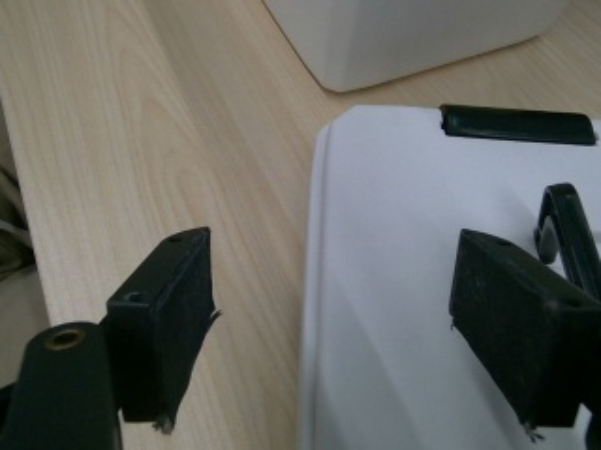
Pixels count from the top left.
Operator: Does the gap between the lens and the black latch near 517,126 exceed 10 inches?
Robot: No
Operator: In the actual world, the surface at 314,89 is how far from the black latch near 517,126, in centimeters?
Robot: 10.3
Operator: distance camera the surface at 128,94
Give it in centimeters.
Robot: 21.5
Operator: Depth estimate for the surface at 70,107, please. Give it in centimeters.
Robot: 20.9
